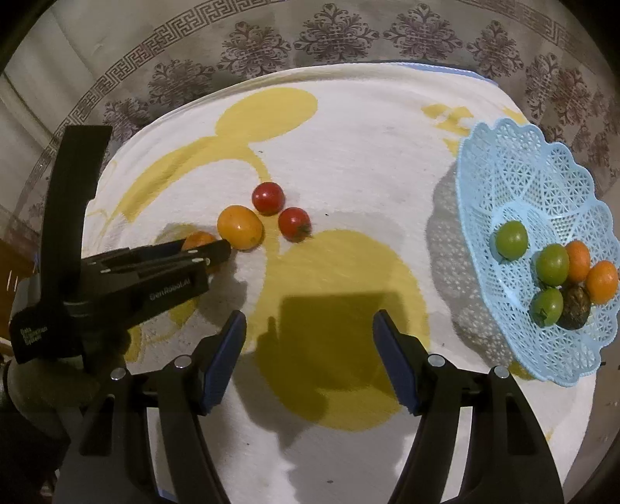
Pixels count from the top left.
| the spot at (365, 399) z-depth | 5.6 inches |
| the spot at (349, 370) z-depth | 6.0 inches |
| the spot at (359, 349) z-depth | 6.2 inches |
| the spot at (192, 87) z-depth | 14.2 inches |
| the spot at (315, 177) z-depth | 8.6 inches |
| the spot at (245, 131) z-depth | 10.6 inches |
